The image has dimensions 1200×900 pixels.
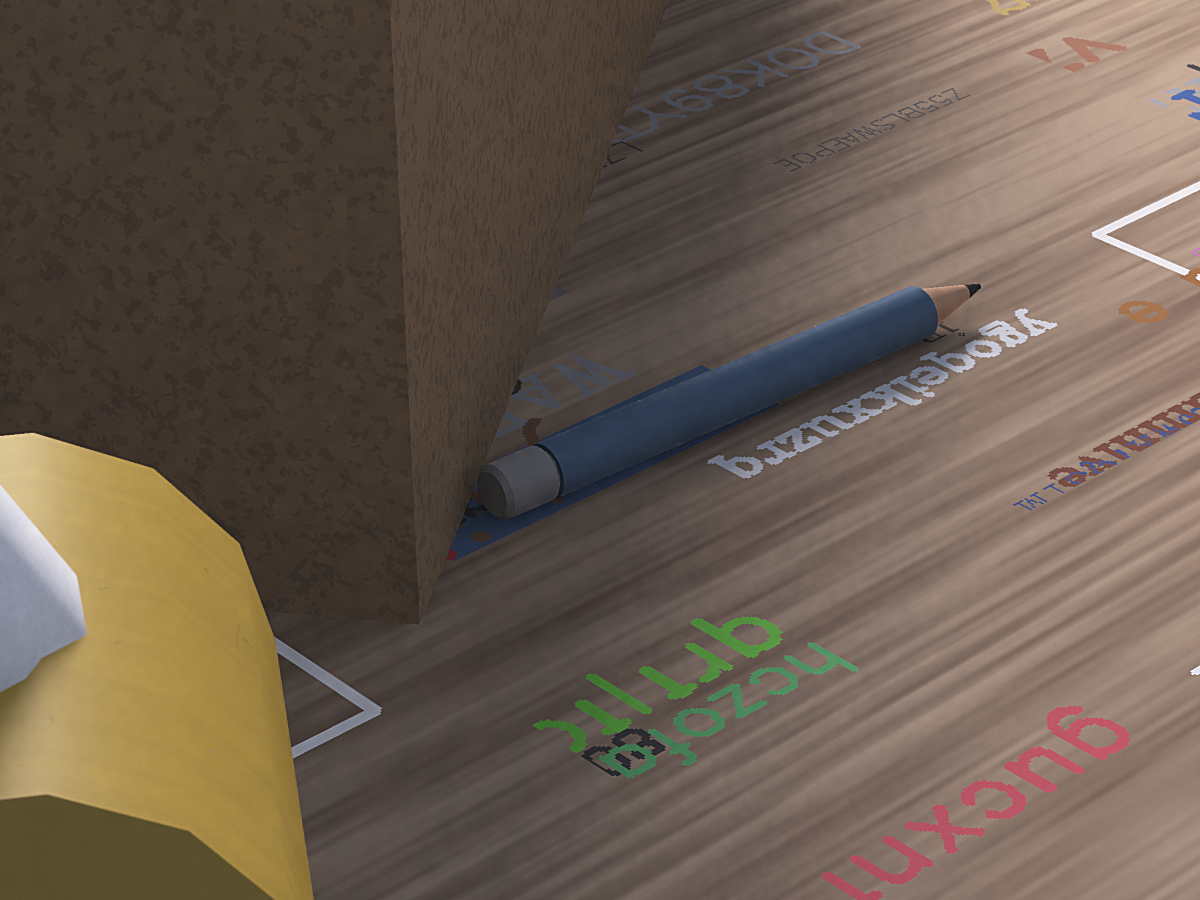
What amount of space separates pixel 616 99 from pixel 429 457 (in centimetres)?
17.8

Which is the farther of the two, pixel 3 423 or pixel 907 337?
pixel 907 337

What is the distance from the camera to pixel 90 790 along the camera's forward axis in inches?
10.63

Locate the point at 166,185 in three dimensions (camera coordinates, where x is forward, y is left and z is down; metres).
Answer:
(0.503, 0.066, -0.040)

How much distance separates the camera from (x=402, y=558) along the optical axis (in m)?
0.530

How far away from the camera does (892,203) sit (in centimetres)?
66.6

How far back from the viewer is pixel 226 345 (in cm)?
51.5

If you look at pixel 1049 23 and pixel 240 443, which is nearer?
pixel 240 443

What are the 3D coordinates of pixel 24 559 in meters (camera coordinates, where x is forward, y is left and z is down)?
(0.286, 0.050, 0.009)

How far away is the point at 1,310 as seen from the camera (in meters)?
0.519

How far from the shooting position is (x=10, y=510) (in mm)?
290

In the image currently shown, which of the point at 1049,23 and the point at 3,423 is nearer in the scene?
the point at 3,423

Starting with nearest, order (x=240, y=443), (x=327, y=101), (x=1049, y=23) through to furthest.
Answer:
(x=327, y=101)
(x=240, y=443)
(x=1049, y=23)

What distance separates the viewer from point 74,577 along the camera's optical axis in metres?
0.297

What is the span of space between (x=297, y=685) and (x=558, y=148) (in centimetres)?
14.8

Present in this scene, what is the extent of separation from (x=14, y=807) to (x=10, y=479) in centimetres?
5.1

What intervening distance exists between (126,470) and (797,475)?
0.880ft

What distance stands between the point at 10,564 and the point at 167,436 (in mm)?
243

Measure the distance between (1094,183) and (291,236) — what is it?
0.225m

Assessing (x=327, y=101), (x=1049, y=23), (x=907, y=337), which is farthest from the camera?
(x=1049, y=23)

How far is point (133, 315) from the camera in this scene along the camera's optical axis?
515 millimetres

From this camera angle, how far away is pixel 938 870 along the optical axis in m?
0.479

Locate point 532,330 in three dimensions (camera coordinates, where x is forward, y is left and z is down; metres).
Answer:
(0.616, 0.013, -0.022)
